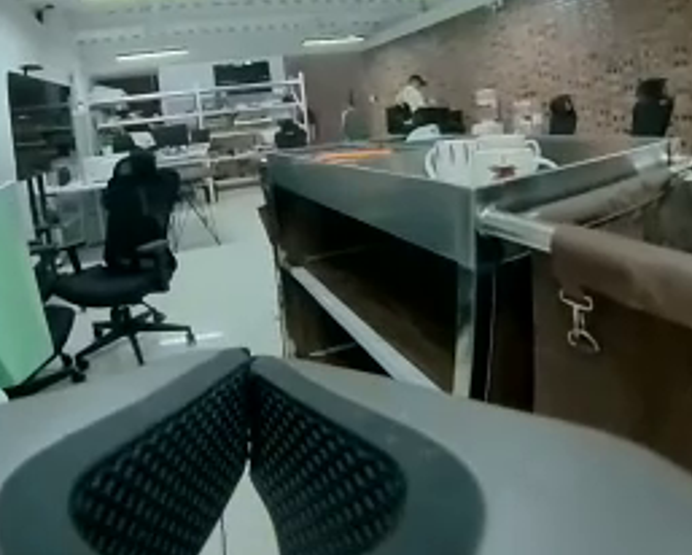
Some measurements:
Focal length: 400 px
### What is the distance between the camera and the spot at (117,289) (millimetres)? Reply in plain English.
From where the picture was taken, the spot at (117,289) is about 1811 millimetres away.

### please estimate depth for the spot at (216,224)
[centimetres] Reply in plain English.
The range from the camera to the spot at (216,224) is 447.3 centimetres.

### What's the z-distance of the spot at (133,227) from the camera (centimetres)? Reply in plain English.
The camera is separated from the spot at (133,227) by 211.6 centimetres.

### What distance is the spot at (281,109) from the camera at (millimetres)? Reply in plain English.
From where the picture was taken, the spot at (281,109) is about 4844 millimetres away.

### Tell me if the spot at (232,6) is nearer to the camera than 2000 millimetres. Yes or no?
no

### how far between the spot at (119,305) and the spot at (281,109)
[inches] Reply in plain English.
The estimated distance from the spot at (281,109) to the spot at (119,305) is 150.5 inches.

